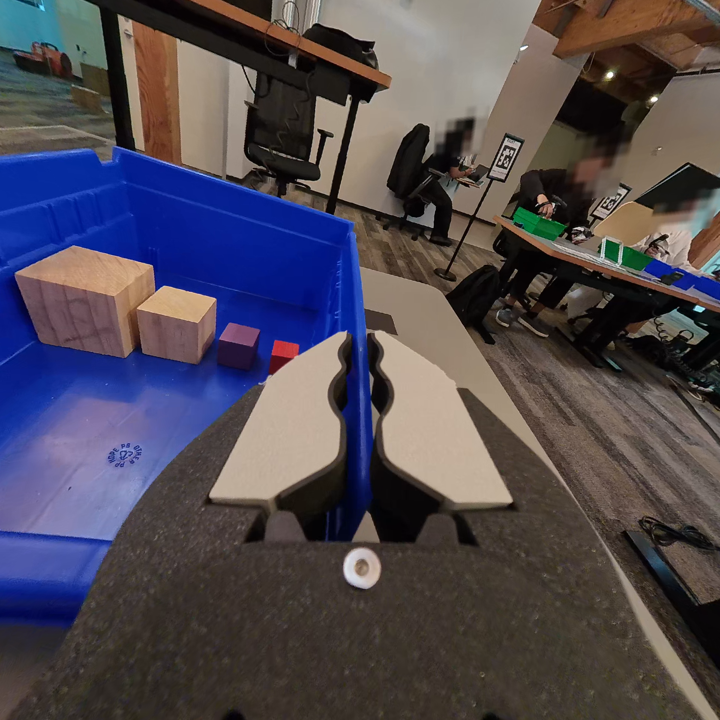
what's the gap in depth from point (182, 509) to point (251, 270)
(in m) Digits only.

0.253

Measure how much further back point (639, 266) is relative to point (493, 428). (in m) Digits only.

2.080

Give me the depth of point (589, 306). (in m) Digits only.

2.684

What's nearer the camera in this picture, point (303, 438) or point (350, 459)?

point (303, 438)

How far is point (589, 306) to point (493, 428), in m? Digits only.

3.323

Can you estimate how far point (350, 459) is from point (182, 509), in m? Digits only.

0.057

